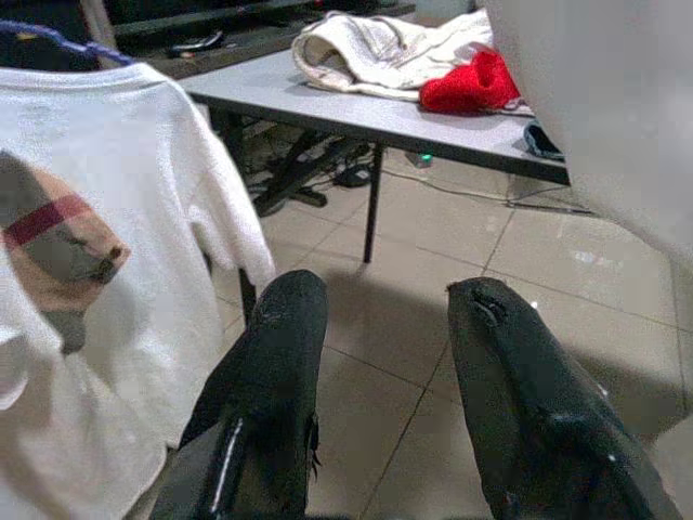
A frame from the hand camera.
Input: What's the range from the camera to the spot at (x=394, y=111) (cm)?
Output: 56.1
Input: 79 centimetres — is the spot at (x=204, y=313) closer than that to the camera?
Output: Yes
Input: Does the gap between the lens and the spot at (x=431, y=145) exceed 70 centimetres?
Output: No
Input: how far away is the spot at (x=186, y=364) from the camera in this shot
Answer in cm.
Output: 61.2
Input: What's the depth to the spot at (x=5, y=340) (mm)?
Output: 324
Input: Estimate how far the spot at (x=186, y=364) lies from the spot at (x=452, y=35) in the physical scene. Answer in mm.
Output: 672
